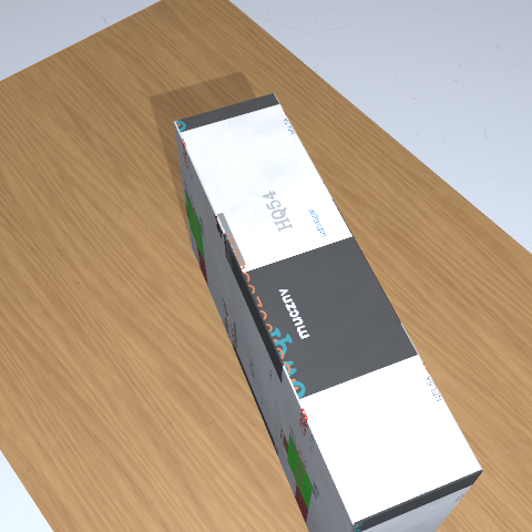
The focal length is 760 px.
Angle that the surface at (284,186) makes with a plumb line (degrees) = 90
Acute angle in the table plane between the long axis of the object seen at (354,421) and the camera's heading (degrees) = 22
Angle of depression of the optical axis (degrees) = 58
